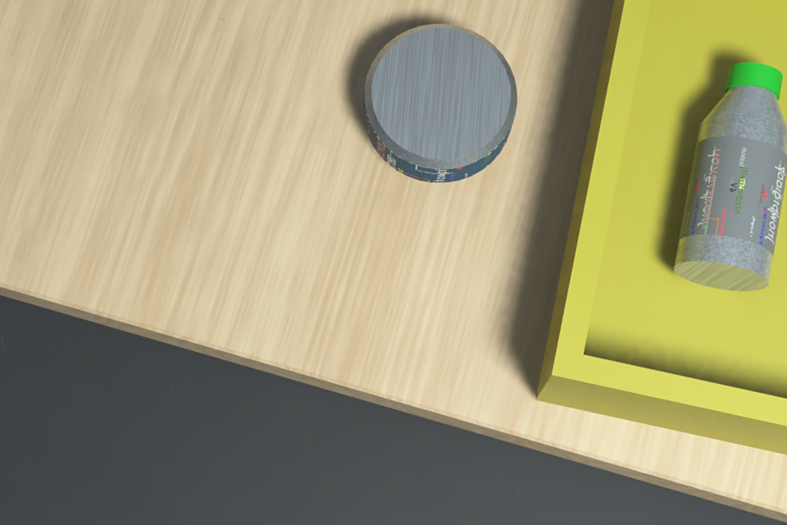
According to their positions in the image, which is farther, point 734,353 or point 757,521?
point 757,521

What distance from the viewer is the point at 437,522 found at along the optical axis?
5.388ft

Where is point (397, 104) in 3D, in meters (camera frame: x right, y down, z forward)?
(0.002, -0.087, 0.951)

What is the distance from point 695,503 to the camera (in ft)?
5.43

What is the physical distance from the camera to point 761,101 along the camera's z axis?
94.5cm

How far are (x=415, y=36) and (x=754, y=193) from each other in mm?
205

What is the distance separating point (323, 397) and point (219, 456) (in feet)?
0.38

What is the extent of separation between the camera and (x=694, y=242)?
926 millimetres

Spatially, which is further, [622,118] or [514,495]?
[514,495]

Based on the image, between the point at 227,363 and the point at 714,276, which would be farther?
the point at 227,363

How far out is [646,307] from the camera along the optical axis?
96.0 cm

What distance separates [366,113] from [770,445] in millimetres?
283

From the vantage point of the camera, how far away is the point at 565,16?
1004mm

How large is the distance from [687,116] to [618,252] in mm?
91

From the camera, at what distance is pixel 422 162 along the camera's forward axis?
0.94 meters

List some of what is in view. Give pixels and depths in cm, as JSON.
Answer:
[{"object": "can", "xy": [439, 102], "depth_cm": 95.2}]

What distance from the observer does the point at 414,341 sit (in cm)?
95.4

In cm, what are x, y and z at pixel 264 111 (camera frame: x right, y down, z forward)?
(-7.3, -8.6, 98.5)
